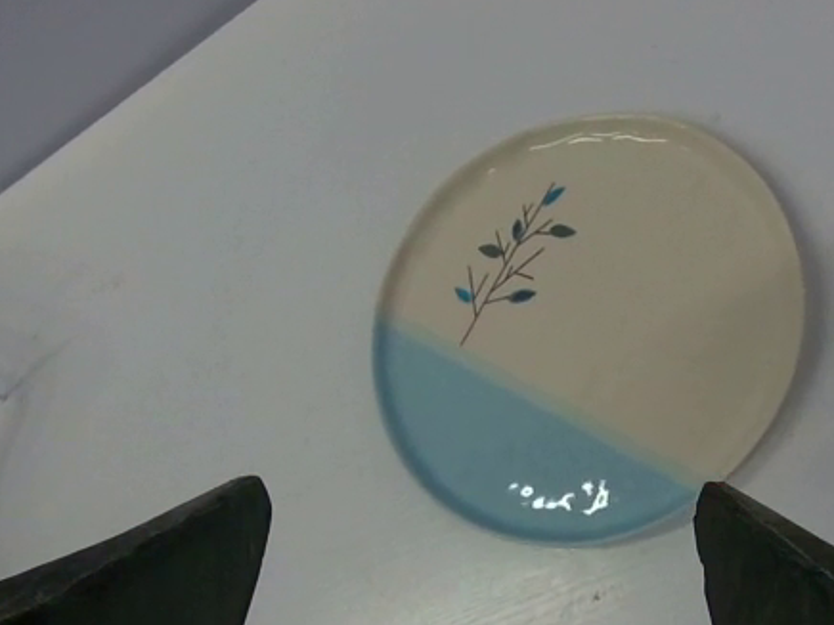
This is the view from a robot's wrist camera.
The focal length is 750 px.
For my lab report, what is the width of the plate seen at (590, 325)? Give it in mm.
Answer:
about 207 millimetres
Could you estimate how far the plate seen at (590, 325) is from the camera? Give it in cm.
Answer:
about 34.7 centimetres
